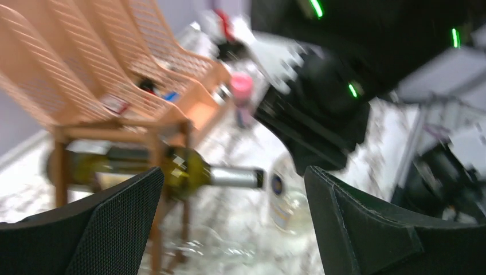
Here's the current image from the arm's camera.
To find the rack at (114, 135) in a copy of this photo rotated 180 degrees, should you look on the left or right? Right
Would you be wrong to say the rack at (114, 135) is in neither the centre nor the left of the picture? Yes
